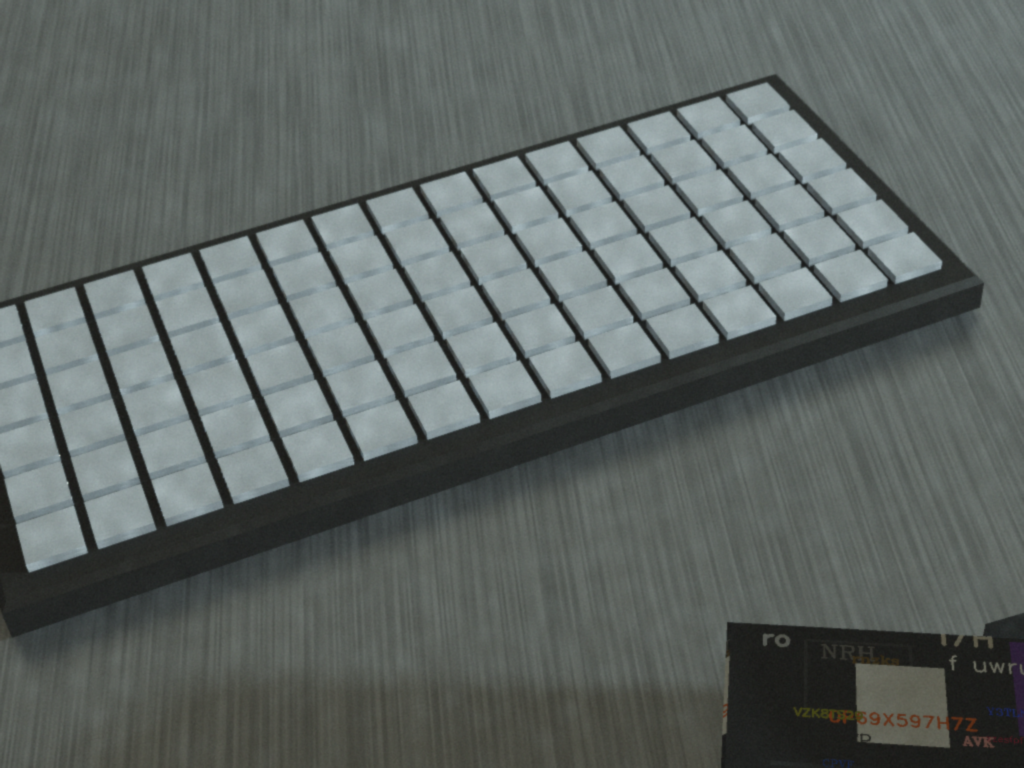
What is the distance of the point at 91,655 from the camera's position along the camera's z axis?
44.5 centimetres

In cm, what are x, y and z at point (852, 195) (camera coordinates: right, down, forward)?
(10.9, -6.1, 53.9)

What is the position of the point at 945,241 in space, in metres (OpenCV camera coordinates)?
(0.141, -0.046, 0.546)

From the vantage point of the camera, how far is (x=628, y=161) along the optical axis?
56.1 centimetres

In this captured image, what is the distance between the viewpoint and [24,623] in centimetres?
44.7

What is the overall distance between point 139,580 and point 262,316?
9.9 centimetres

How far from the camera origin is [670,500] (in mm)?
471

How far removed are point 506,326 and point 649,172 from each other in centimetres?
8.5

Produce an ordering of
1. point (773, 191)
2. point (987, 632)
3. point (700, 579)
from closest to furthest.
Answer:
point (987, 632) → point (700, 579) → point (773, 191)

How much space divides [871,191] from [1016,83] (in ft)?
0.349

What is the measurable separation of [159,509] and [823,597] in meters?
0.182

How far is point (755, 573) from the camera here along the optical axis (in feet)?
1.476

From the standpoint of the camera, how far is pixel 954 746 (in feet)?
1.087

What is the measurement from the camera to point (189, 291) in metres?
0.527

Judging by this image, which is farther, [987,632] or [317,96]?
[317,96]

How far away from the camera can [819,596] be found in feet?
1.452

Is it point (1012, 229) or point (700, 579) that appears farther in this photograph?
point (1012, 229)

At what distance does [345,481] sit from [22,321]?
13.2 cm

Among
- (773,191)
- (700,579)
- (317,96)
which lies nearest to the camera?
(700,579)

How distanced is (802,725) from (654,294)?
198 millimetres

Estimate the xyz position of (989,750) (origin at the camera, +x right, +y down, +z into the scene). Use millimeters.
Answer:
(94, 72, 330)

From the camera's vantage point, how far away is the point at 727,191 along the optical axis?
54.5 centimetres
